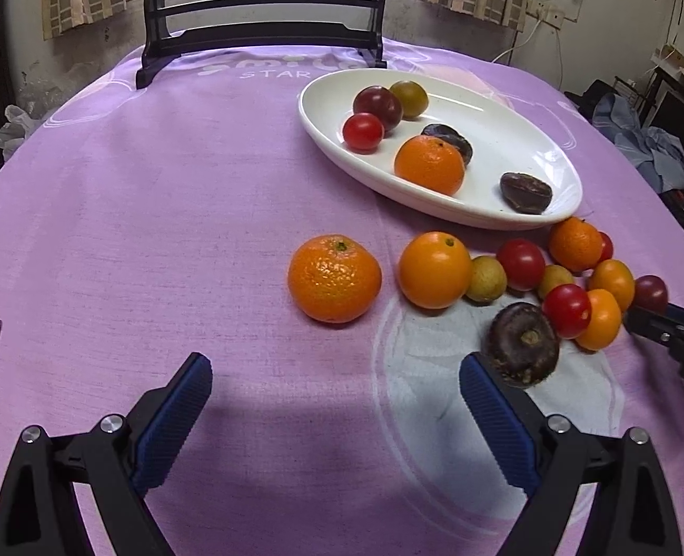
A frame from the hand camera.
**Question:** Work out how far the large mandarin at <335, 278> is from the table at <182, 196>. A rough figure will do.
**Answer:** Somewhere around 13 cm.

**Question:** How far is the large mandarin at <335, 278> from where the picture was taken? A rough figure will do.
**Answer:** 14 cm from the camera.

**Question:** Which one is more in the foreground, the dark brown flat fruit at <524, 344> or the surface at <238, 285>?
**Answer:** The dark brown flat fruit at <524, 344> is in front.

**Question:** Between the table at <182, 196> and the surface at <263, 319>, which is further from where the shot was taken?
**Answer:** That's the table at <182, 196>.

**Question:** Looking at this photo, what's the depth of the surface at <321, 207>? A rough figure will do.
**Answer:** That's 20 cm.

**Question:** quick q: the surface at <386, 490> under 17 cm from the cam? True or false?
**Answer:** True

